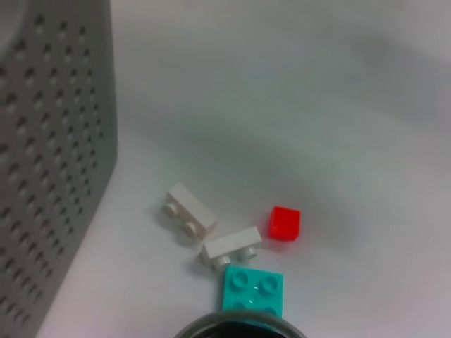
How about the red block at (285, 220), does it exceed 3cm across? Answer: No.
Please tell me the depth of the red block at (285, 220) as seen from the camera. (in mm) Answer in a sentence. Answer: The red block at (285, 220) has a depth from the camera of 246mm.
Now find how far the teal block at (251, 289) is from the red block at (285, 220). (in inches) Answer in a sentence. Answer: Measured point to point, the red block at (285, 220) and the teal block at (251, 289) are 2in apart.
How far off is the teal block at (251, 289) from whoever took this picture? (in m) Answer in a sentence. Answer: The distance between the lens and the teal block at (251, 289) is 0.23m.
